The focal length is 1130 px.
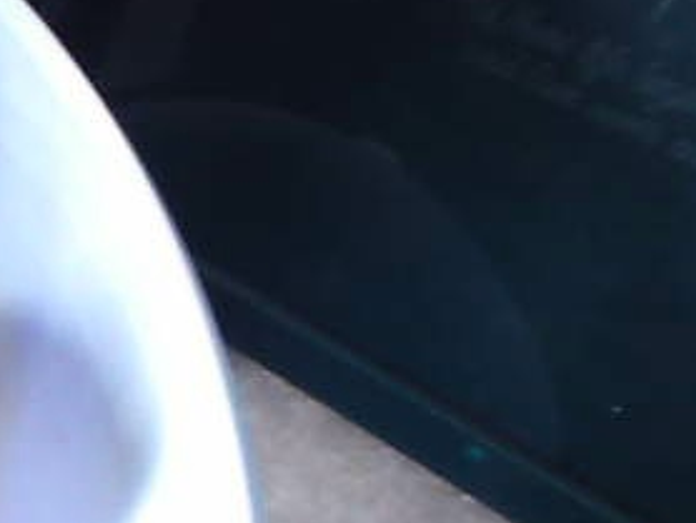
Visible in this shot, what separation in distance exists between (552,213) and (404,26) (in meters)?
0.043

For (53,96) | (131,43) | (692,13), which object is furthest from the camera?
(131,43)

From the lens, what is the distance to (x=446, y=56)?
202 mm

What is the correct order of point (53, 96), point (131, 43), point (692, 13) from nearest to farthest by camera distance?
point (53, 96)
point (692, 13)
point (131, 43)

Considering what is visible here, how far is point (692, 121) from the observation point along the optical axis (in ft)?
0.617

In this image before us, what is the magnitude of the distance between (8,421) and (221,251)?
0.246 feet

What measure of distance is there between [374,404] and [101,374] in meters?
0.070

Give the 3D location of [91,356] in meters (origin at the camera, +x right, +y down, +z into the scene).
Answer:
(-0.032, 0.012, 0.138)

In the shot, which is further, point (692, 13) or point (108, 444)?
point (692, 13)

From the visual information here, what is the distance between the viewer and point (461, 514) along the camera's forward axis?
0.197 m

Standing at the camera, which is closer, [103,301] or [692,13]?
[103,301]

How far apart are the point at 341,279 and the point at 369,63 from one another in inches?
1.53

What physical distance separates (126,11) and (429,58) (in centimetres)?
6.2

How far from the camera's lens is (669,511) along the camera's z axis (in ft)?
0.603

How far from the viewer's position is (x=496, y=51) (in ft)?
0.652

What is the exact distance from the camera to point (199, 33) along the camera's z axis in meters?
0.217

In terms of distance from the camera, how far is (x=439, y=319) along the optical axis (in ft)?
0.651

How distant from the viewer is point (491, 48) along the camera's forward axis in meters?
0.199

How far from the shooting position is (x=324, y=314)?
205 millimetres

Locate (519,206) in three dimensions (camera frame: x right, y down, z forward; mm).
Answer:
(29, -9, 195)

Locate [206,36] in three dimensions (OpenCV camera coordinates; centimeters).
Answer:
(-2.7, -4.3, 21.7)
